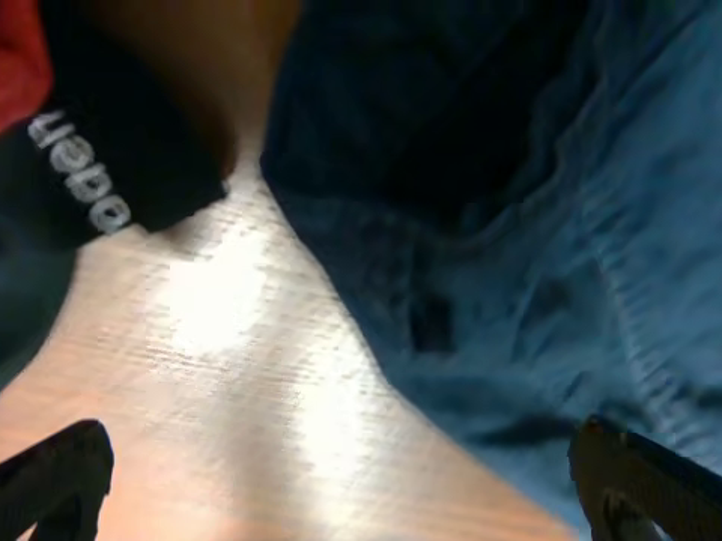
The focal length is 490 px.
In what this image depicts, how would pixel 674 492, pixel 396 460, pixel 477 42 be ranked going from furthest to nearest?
pixel 396 460 > pixel 477 42 > pixel 674 492

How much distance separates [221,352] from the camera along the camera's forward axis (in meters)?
0.146

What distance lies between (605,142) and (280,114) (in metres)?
0.085

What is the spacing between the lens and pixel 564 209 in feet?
0.450

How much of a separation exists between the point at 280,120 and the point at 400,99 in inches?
1.18

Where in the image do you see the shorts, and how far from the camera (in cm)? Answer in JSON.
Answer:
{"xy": [579, 239], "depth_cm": 14.3}

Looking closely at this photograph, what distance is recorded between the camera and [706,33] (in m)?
0.121

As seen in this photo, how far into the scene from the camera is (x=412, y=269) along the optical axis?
14.0 cm

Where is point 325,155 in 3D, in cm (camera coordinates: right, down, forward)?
(-0.9, -2.9, 12.3)

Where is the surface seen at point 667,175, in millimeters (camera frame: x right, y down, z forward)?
(85, -26, 138)

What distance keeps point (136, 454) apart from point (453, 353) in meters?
0.110

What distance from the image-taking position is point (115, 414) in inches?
5.97

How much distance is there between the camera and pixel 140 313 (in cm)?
13.7

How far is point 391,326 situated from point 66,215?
9.0 centimetres

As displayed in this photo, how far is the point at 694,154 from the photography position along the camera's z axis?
136 mm

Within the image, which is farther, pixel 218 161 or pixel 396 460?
pixel 396 460

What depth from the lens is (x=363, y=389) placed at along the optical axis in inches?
6.24

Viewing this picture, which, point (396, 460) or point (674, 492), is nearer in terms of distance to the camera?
point (674, 492)
